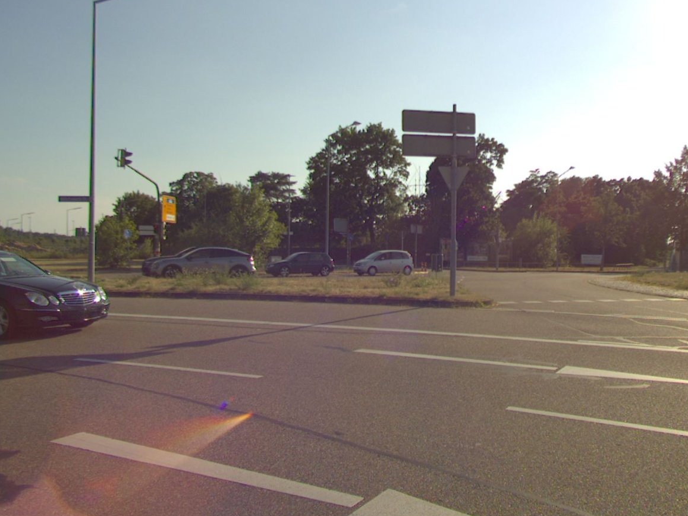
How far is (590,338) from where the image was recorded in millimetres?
9633

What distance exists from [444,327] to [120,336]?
5.96 meters

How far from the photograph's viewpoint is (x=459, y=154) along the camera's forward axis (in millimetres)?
15388

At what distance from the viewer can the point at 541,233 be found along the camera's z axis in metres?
76.0

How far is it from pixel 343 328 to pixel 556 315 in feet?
16.5

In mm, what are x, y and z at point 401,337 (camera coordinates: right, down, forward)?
(1013, 1353, 10291)

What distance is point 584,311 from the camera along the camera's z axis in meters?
14.0

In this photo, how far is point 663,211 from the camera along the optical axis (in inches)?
2301

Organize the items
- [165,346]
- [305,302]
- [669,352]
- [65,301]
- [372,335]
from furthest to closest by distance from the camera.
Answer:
1. [305,302]
2. [65,301]
3. [372,335]
4. [165,346]
5. [669,352]

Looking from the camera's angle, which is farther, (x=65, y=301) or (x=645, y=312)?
(x=645, y=312)

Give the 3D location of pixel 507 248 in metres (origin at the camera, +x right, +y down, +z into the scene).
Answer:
(21.43, -1.20, 75.49)

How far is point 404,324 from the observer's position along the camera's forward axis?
39.5 ft

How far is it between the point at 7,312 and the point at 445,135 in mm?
10235

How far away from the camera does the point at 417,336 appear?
34.7ft

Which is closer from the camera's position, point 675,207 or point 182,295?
point 182,295

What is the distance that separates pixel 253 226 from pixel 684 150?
46619 millimetres

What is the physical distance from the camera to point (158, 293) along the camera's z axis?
18.1m

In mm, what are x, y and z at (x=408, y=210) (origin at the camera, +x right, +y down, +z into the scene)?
(8361, -5979, 75312)

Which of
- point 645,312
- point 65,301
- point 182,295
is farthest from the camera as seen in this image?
point 182,295

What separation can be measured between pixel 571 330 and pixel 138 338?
783cm

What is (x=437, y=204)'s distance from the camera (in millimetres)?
71838

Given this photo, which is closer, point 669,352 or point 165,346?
point 669,352

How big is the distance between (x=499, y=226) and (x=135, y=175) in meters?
50.4
